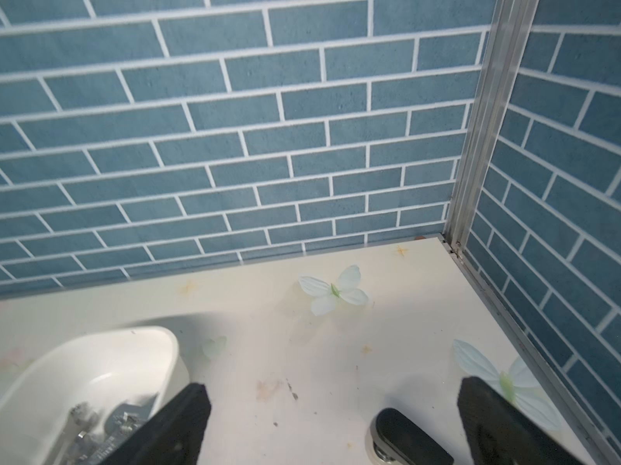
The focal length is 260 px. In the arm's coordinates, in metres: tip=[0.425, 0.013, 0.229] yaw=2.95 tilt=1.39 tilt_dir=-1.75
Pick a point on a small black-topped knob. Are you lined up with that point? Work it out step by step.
Small black-topped knob: pixel (406, 434)
Where the gripper would land if lowered vertically: below the picture
Offset right in the picture ≈ 0.052 m
Offset up in the picture ≈ 0.038 m
Picture right, in the arm's axes = (cos(yaw), sin(yaw)) = (cos(2.95), sin(2.95)) = (-0.982, 0.190)
Picture up, in the arm's axes = (-sin(yaw), cos(yaw)) = (-0.190, -0.982)
Move = offset right × picture right + offset up × picture up = 0.052 × (-0.982, 0.190) + 0.038 × (-0.190, -0.982) = (-0.058, -0.027) m
Target = tip + move = (0.425, 0.013) + (-0.058, -0.027) = (0.367, -0.014) m
Distance to move = √((-0.058)² + (-0.027)²) = 0.064 m
Lined up (within 0.02 m)? 0.064 ≥ 0.02, so no
